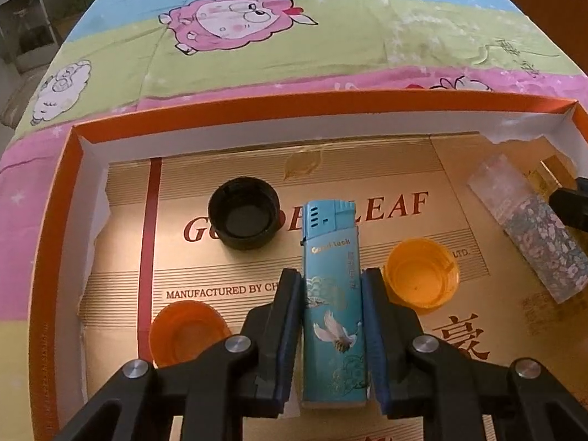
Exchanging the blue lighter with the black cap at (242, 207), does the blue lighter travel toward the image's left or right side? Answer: left
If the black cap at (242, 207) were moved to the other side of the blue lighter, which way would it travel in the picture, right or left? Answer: right
